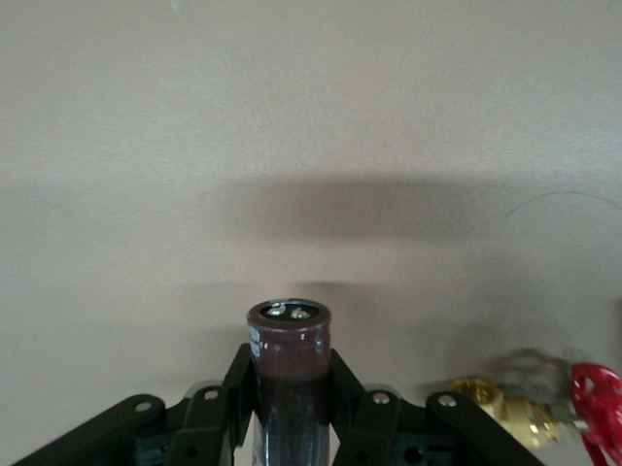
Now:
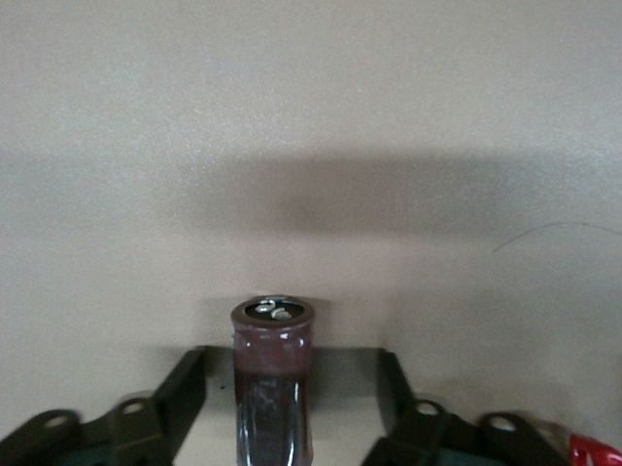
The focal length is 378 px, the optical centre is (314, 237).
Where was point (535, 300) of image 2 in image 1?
[539, 255]
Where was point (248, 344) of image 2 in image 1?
moved
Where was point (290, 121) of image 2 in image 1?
[338, 117]
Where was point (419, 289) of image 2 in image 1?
[445, 250]
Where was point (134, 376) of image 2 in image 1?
[211, 333]
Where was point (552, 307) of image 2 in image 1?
[553, 260]
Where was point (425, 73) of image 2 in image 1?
[443, 76]
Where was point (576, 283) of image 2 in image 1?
[572, 240]
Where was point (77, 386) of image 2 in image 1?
[163, 344]
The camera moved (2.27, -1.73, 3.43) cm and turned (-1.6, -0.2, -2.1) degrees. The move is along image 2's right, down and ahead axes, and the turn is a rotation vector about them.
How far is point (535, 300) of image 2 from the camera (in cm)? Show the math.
Match in image 1: (539, 255)
Lens distortion: small
Without the rotation = (539, 255) rotated by (1.6, 0.2, 2.1) degrees = (540, 253)
Disparity in y = 253 - 300 = -47 px
Pixels from centre = 253 - 237 = 16 px
Depth = (focal length * move down - pixels from centre * move ahead) / disparity = (378 * (-1.73) - 16 * 3.43) / (-47) = (-653.94 - 54.88) / (-47) = -708.82 / (-47) = 15.1 cm
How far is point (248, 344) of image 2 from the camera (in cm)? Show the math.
Match in image 1: it moved, so can't triangulate
Estimated depth: about 12.2 cm
